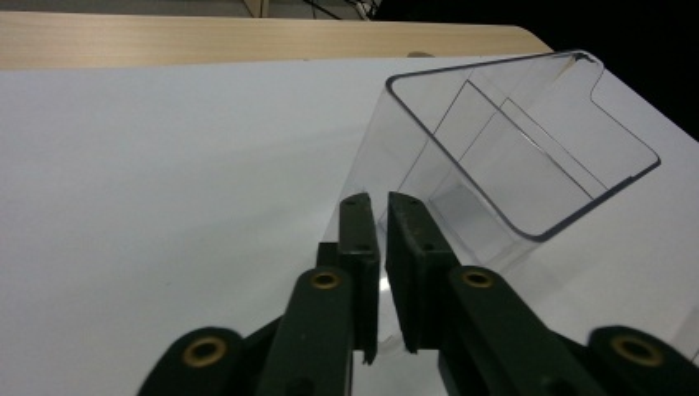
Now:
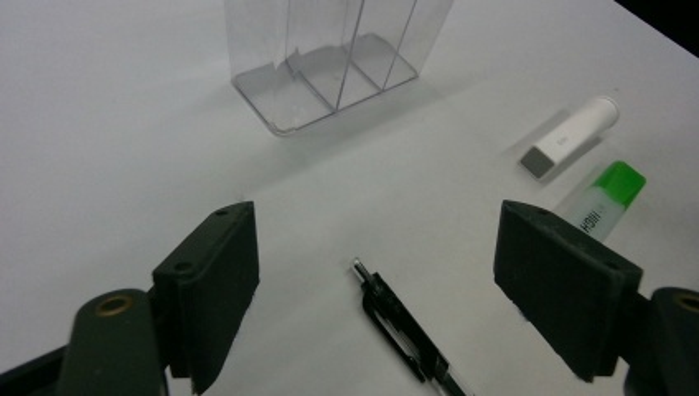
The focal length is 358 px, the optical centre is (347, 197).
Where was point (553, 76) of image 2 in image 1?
[670, 255]
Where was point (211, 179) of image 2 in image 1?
out of view
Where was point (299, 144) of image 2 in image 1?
[397, 365]
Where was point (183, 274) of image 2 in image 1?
on the gripper
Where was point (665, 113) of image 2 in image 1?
out of view
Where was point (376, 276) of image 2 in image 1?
out of view
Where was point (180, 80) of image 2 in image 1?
[251, 249]
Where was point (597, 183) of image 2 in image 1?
out of view
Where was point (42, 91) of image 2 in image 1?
[75, 265]
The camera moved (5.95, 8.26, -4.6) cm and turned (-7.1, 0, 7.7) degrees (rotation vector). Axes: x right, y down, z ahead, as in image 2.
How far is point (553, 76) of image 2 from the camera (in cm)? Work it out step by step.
In image 1: (670, 255)
Lens distortion: small
Corrected for the turn = (670, 255) rotated by (7.1, 0, -7.7) degrees = (670, 167)
Disparity in x = 670 - 553 = 117 px
Pixels from centre = 670 - 347 = 323 px
Depth = (focal length * move right - pixels from centre * move ahead) / disparity = (358 * 5.95 - 323 * (-4.6)) / 117 = (2130.1 - (-1485.8)) / 117 = 3615.9 / 117 = 30.9 cm
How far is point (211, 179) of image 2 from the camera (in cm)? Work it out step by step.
In image 1: out of view, so can't triangulate
Estimated depth: about 18.7 cm
